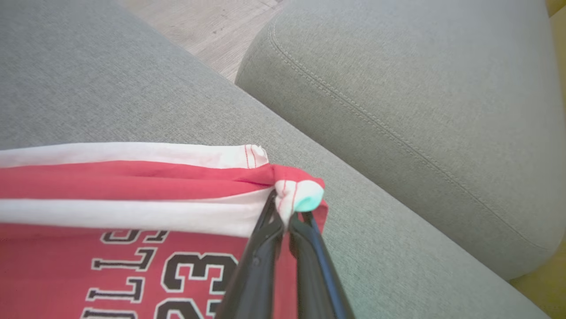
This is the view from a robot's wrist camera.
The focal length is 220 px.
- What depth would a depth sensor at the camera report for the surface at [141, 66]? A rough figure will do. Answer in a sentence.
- The estimated depth of the surface at [141, 66] from the camera is 189 mm.
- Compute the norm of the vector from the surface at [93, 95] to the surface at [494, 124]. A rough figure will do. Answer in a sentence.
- Measured in 3D, the distance from the surface at [93, 95] to the surface at [494, 124] is 464 mm.
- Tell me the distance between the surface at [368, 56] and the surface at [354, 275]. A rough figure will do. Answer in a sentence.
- The straight-line distance between the surface at [368, 56] and the surface at [354, 275] is 281 mm.
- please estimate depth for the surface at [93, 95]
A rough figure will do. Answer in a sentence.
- The image puts the surface at [93, 95] at a depth of 161 mm.
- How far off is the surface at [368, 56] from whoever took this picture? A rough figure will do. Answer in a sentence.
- Seen from the camera, the surface at [368, 56] lies at a depth of 294 mm.
